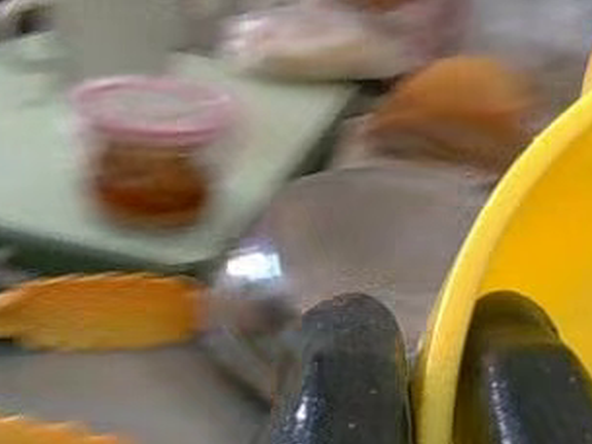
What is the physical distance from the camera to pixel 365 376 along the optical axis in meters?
0.069

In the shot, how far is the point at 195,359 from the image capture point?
323mm

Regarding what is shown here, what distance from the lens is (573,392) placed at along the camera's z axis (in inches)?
2.55

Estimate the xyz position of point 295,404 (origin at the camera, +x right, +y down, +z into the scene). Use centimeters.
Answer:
(0.0, 1.6, 6.8)

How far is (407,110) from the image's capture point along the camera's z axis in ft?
1.475

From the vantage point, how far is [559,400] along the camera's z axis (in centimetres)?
6.4

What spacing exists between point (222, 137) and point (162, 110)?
36mm

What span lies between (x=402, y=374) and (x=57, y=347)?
0.270 meters

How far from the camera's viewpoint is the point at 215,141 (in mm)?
366

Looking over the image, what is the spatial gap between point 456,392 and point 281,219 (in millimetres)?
260

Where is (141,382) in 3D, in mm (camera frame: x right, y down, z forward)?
(-59, 62, 307)

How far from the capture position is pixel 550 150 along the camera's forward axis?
3.51 inches

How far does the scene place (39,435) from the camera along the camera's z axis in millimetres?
234

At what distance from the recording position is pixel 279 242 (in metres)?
0.320

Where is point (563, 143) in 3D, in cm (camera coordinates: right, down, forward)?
(3.1, -0.9, 9.0)
